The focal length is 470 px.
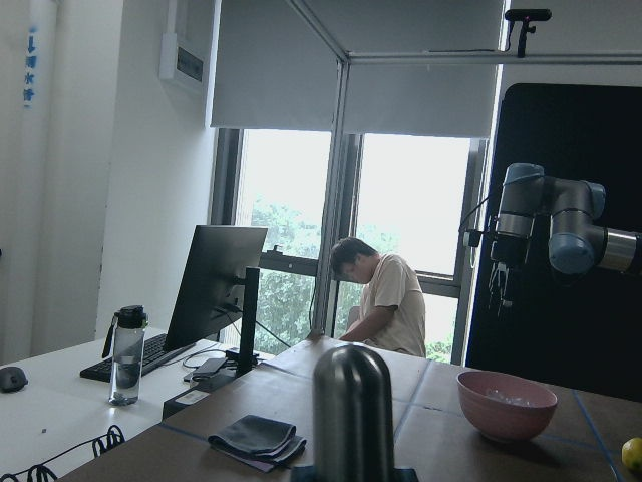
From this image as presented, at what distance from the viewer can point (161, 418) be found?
1084 mm

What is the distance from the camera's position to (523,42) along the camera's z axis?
133.4cm

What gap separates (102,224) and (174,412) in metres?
1.558

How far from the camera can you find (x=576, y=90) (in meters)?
2.264

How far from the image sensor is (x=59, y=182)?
234.2 cm

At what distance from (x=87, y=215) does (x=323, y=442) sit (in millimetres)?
2465

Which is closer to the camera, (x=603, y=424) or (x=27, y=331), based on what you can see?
(x=603, y=424)

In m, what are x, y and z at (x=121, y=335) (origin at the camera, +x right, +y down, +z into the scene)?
(-0.477, 0.220, 1.116)

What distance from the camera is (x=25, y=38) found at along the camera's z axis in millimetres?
2234

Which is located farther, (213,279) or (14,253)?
(14,253)

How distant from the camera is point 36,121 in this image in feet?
7.421

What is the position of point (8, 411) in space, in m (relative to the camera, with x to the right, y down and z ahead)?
(-0.697, 0.373, 1.032)

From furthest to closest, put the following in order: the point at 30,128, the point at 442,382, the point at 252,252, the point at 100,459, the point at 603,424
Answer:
the point at 30,128 > the point at 252,252 > the point at 442,382 > the point at 603,424 > the point at 100,459

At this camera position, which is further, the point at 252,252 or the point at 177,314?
the point at 252,252

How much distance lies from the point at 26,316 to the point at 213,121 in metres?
1.559

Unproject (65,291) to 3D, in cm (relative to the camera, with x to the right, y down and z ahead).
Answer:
(-129.2, 24.2, 235.4)

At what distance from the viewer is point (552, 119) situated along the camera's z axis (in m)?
2.298

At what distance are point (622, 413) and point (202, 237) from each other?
1123 mm

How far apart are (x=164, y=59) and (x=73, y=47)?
0.440 metres

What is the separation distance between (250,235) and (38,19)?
1.707 meters

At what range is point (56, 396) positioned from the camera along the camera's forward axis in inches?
44.74

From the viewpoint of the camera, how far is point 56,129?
2.335 meters

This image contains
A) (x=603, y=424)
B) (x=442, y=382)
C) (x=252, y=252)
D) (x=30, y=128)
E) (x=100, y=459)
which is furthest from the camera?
(x=30, y=128)
